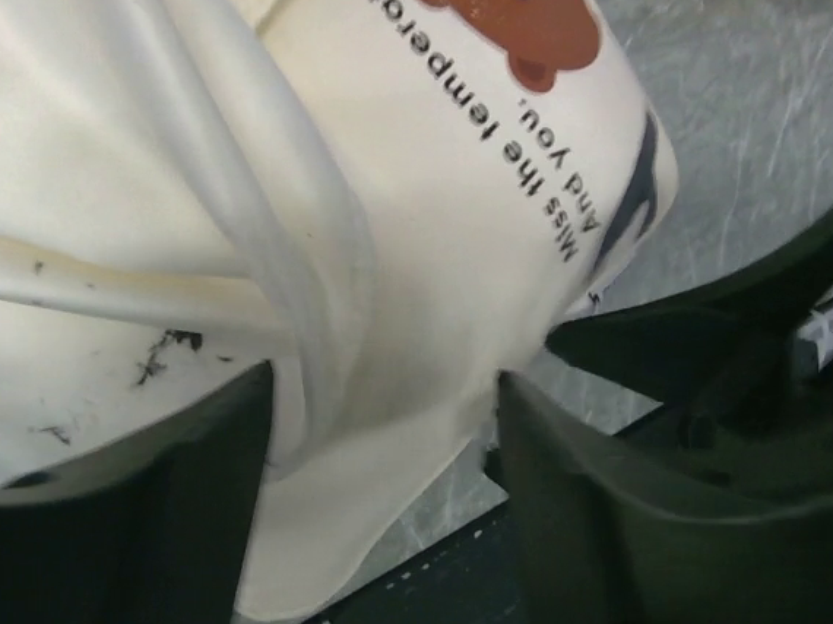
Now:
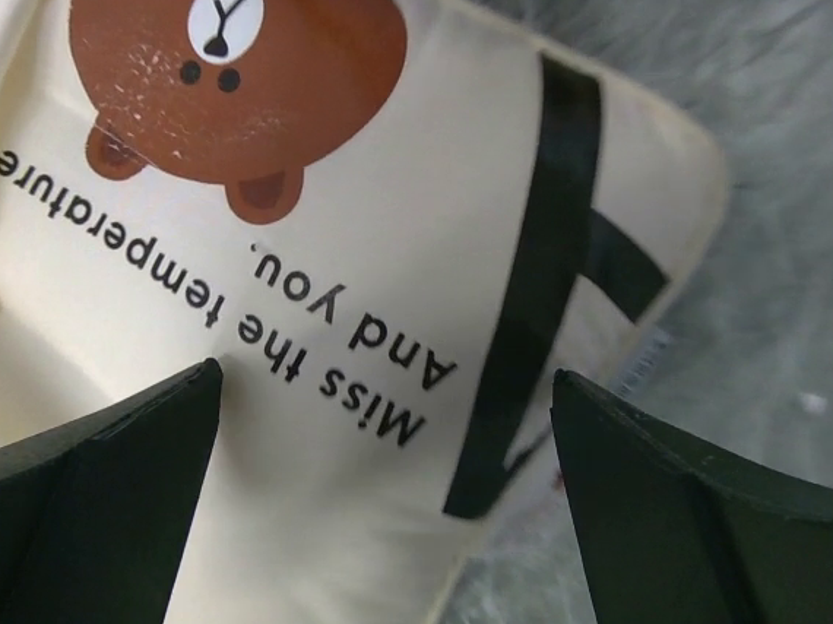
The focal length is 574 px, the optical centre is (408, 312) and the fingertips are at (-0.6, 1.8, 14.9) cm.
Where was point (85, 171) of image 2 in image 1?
out of view
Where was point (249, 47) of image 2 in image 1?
out of view
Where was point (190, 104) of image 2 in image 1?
out of view
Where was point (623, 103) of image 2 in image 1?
[662, 134]
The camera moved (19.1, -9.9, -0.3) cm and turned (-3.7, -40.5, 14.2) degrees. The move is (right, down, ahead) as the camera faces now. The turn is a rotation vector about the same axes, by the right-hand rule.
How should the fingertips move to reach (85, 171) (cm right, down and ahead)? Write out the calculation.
Match in image 1: out of view, so can't triangulate
Depth ≈ 15.9 cm
Right of the camera ≈ -9.1 cm
Down from the camera ≈ -3.9 cm
Offset = (right, down, depth) - fingertips = (-9.1, -3.9, 15.9) - (-0.6, 1.8, 14.9) = (-8.5, -5.7, 1.0) cm
Between the fingers? no
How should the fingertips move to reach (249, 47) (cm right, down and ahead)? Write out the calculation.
Match in image 1: out of view, so can't triangulate
Depth ≈ 14.8 cm
Right of the camera = (x - centre x) * depth / focal length = (249 - 408) * 14.8 / 574 = -4.1 cm
Down from the camera = (y - centre y) * depth / focal length = (47 - 312) * 14.8 / 574 = -6.8 cm
Offset = (right, down, depth) - fingertips = (-4.1, -6.8, 14.8) - (-0.6, 1.8, 14.9) = (-3.5, -8.6, -0.1) cm
Between the fingers? no
